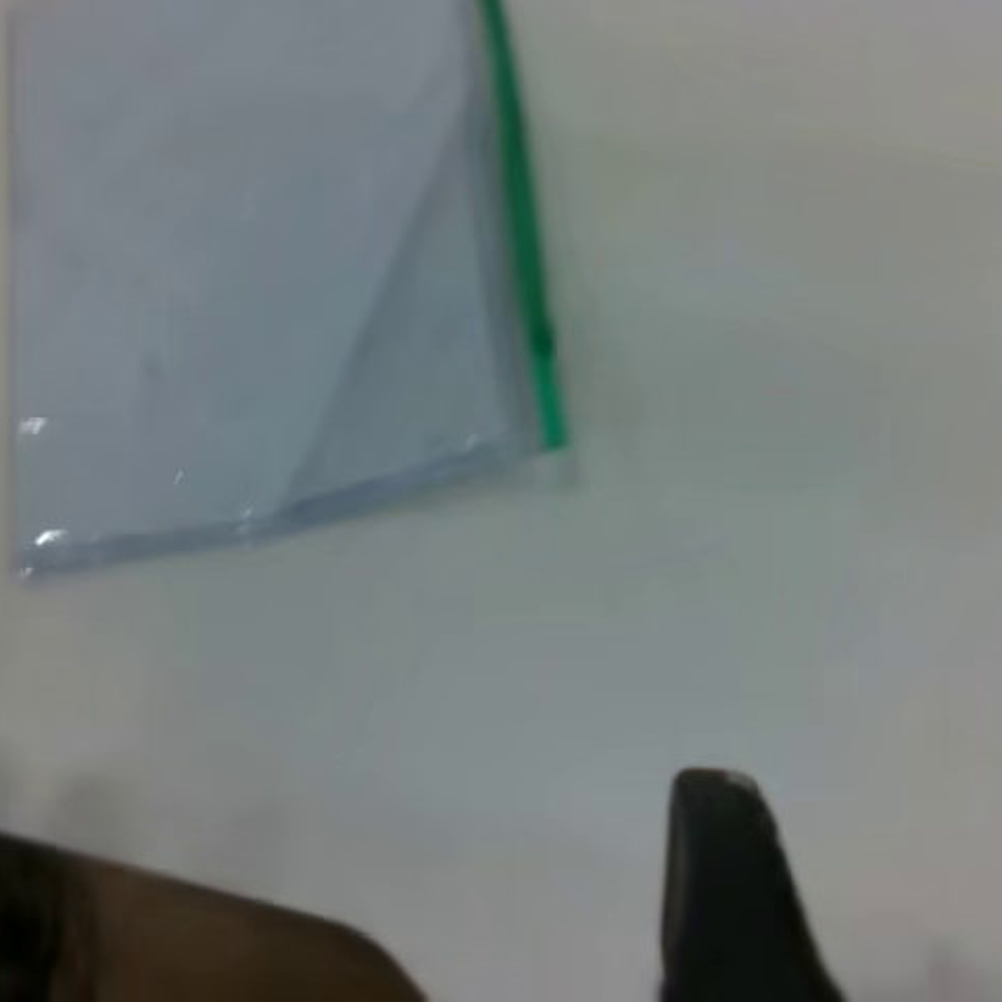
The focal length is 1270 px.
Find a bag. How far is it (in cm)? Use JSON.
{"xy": [251, 274], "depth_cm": 54.6}
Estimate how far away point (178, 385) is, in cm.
53.8
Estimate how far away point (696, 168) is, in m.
0.519
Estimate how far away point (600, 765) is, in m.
0.450
